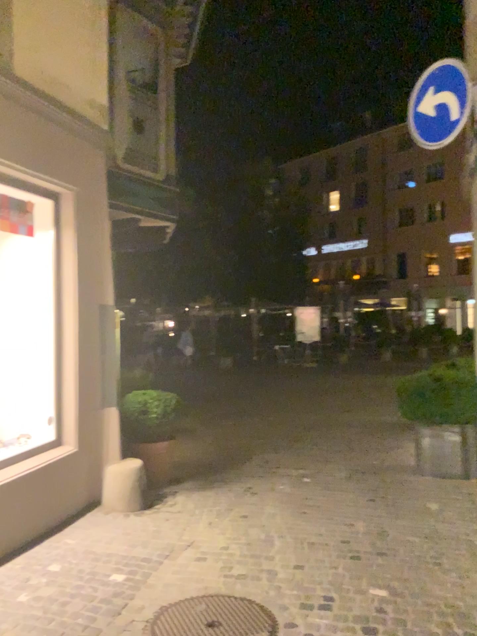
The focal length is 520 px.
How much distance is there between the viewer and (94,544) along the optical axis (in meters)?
3.97

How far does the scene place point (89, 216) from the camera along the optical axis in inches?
186

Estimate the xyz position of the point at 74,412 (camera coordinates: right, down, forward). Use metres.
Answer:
(-1.45, 0.90, 4.66)

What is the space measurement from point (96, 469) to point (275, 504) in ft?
5.53

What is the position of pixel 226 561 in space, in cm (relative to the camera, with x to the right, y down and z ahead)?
(-8, 176, 369)

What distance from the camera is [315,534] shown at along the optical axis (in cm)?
412

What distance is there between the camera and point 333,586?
3270 millimetres

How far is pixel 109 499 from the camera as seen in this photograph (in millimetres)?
4672

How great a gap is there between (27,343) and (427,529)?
3738 millimetres

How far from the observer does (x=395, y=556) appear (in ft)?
12.1

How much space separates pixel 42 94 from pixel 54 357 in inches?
86.4

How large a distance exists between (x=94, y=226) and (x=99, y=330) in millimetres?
970

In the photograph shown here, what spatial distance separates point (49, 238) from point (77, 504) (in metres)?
2.35

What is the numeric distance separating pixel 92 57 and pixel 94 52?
0.27 feet

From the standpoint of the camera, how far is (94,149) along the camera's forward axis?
469 centimetres

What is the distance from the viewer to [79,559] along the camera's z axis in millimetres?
3709

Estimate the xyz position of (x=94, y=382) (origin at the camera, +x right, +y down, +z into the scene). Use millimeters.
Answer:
(-1329, 665, 4863)

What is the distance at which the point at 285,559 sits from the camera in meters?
3.70
